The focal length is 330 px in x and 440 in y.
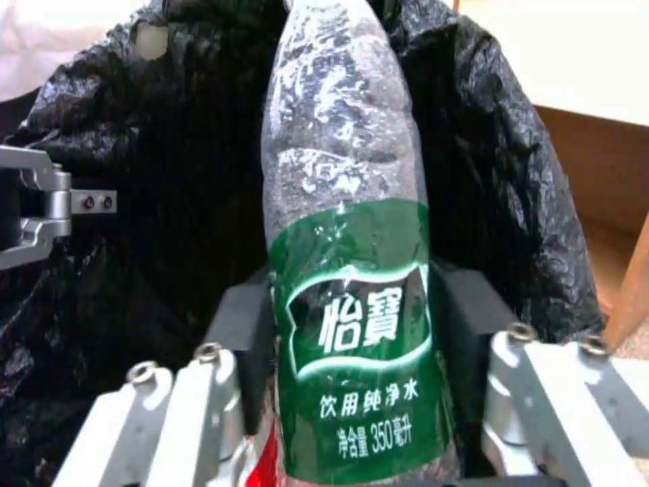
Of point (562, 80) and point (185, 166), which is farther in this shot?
point (562, 80)

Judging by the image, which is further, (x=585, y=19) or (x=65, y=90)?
(x=585, y=19)

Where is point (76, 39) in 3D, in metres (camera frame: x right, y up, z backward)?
(-0.284, 0.173, -0.380)

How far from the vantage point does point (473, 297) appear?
8.7cm

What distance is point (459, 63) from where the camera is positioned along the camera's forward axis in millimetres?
156

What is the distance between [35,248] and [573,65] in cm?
65.4

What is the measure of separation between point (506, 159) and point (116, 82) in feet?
0.661

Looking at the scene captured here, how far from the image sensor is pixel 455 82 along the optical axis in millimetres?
159

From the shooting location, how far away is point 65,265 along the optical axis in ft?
0.609

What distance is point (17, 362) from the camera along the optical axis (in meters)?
0.174

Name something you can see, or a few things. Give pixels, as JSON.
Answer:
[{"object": "clear green-labelled bottle", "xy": [352, 284]}]

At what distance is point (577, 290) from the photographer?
127 mm

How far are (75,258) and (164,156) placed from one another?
0.220ft

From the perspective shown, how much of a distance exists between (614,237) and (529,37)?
1.221 ft

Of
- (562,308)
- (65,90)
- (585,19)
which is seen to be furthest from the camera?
(585,19)

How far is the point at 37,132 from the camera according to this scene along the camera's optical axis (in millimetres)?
164

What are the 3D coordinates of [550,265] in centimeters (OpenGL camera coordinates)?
(9.0, -0.8, -13.2)

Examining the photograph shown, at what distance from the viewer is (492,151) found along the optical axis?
0.501ft
